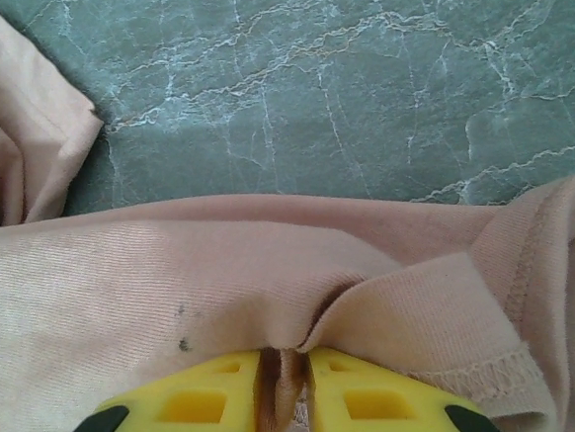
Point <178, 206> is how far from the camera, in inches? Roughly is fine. 5 in
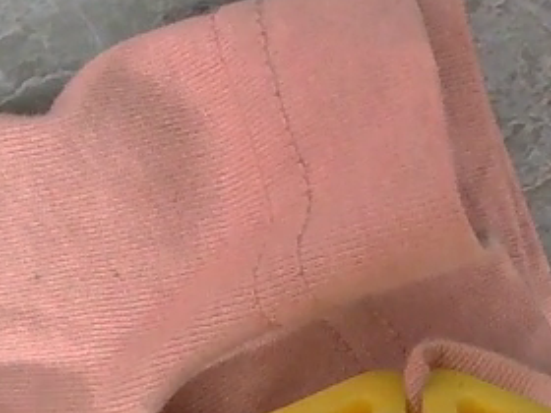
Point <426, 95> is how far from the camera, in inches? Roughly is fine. 4 in
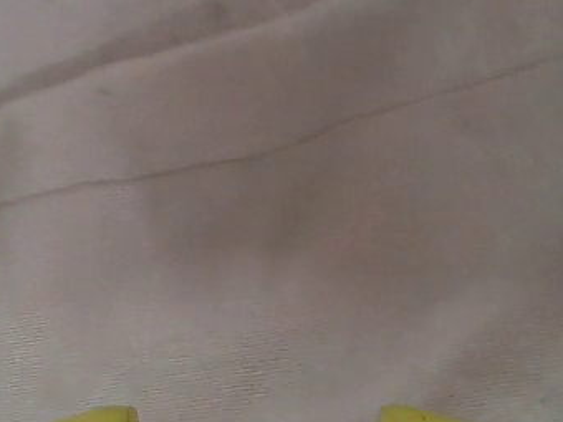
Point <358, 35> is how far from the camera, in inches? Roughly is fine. 5 in
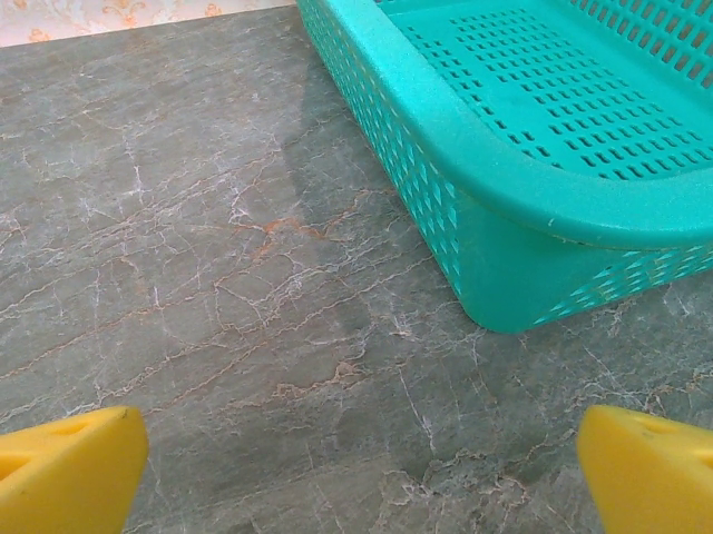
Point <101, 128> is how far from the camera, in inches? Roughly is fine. 10 in
